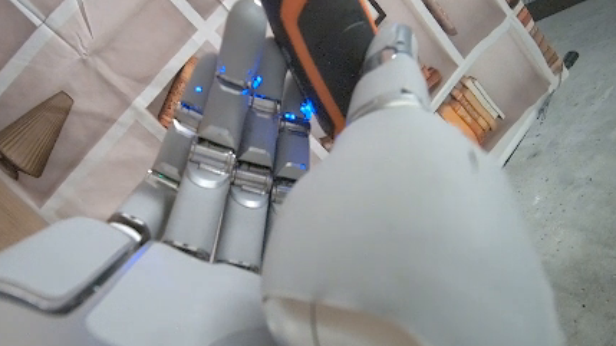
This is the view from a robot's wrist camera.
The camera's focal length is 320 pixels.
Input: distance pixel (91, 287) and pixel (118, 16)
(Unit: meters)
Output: 0.499m.
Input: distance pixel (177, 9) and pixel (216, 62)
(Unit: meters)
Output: 0.421m.
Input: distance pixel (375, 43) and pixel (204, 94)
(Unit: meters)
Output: 0.062m.
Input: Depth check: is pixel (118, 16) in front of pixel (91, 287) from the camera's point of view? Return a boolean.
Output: False
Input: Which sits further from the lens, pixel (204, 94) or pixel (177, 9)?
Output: Pixel (177, 9).
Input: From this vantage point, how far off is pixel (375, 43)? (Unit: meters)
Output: 0.110m.
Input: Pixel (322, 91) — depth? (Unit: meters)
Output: 0.122m.
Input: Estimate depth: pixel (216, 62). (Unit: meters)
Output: 0.122m.
